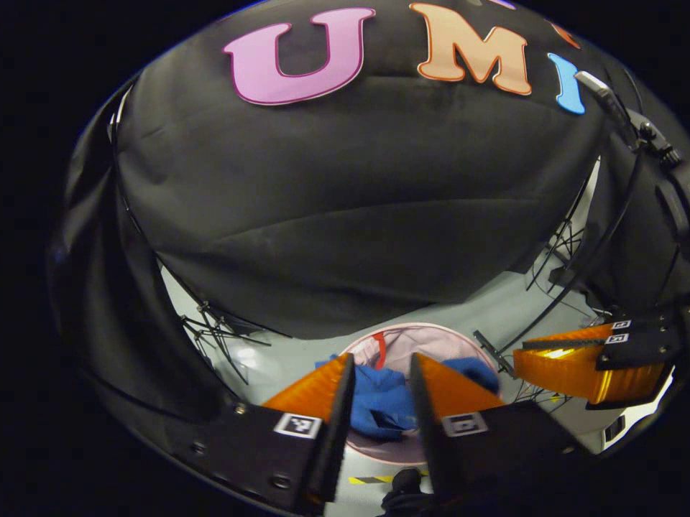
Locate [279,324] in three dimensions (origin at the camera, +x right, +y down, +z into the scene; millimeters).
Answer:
(-257, 281, 826)

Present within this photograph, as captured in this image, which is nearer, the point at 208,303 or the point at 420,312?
the point at 208,303

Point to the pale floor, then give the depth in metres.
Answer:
(497, 316), 0.864 metres

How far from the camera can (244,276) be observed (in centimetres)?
61.0

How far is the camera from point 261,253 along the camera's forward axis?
1.804 ft

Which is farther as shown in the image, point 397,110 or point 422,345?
point 422,345

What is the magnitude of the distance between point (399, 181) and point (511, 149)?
1.007ft

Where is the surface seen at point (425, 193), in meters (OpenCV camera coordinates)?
(0.176, -0.168, 0.474)

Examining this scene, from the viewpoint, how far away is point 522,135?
0.348 meters

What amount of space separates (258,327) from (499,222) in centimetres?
93.3

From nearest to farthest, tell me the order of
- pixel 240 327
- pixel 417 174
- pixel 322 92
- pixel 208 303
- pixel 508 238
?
1. pixel 322 92
2. pixel 417 174
3. pixel 508 238
4. pixel 208 303
5. pixel 240 327

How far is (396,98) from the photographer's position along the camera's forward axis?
0.319 meters

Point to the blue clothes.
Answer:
(379,406)

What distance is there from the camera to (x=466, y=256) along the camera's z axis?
0.632 m

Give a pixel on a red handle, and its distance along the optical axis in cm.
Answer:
(382,348), 45.5 cm

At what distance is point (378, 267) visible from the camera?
0.640 meters

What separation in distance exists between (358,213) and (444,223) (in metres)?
0.226

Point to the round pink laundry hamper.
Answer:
[425,337]

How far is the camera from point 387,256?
0.614 meters

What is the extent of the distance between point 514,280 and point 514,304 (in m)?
0.165

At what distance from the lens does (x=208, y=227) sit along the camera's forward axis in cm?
47.4
